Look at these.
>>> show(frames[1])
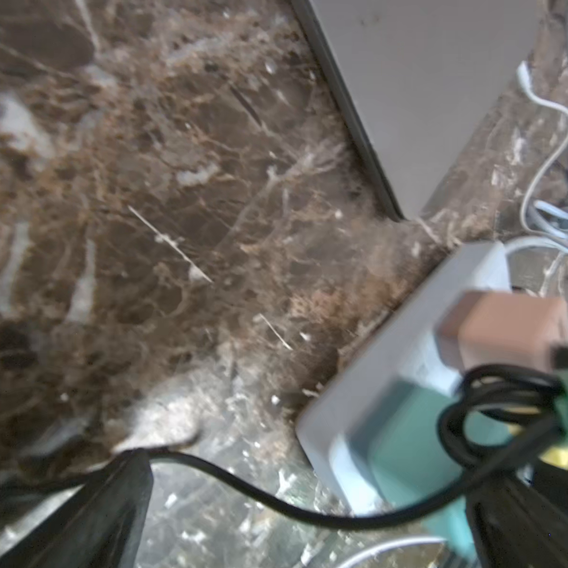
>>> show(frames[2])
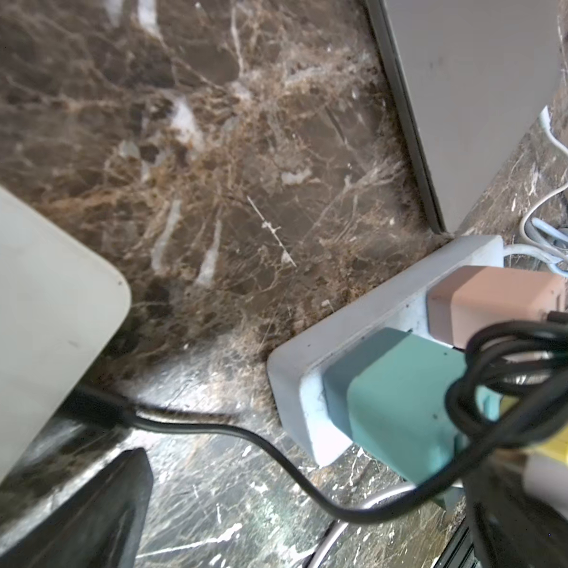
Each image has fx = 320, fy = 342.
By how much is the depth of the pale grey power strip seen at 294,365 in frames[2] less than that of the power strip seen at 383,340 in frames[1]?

4.5 centimeters

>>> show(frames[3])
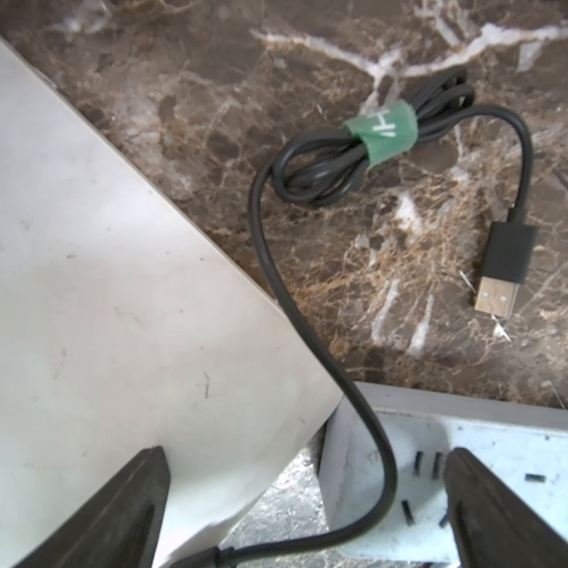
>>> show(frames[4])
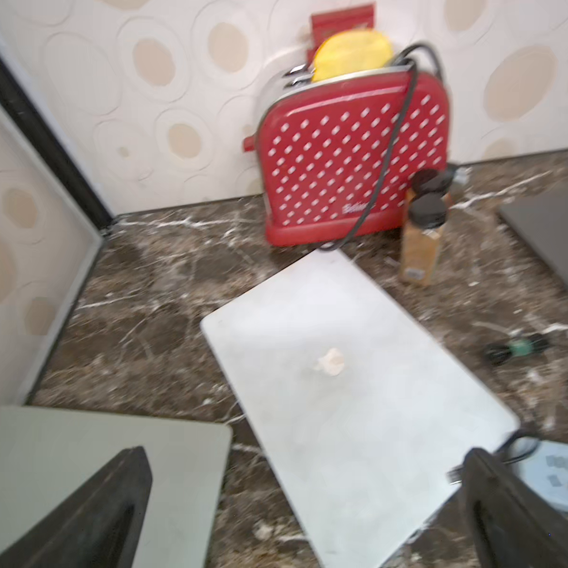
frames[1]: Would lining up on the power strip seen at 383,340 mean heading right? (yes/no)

Yes

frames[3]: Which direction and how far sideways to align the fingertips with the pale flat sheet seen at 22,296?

7.8 centimeters left

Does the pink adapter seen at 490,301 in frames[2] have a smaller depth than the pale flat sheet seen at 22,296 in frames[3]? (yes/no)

No

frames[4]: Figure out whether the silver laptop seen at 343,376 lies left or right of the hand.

Right

